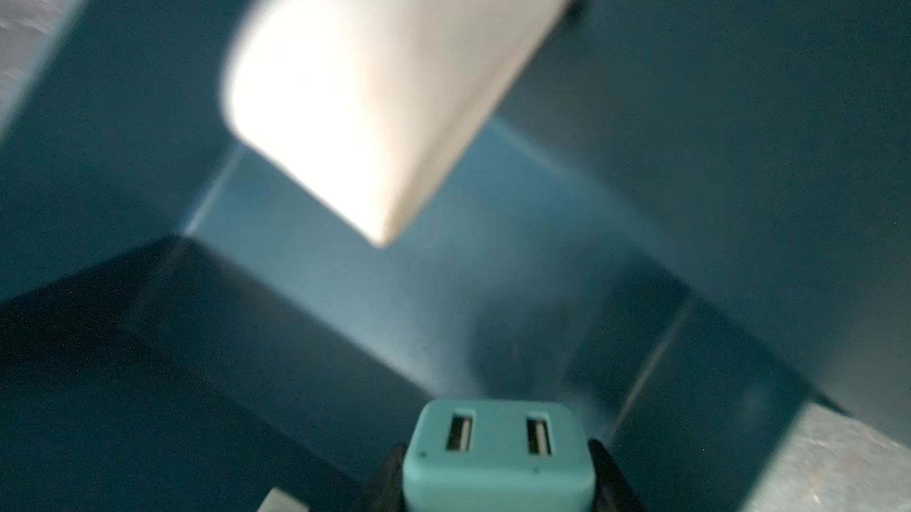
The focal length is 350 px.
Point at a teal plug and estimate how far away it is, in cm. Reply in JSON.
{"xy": [499, 477], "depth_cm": 7.2}
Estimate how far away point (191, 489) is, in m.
0.107
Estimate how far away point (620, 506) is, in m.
0.070
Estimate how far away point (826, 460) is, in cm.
14.9
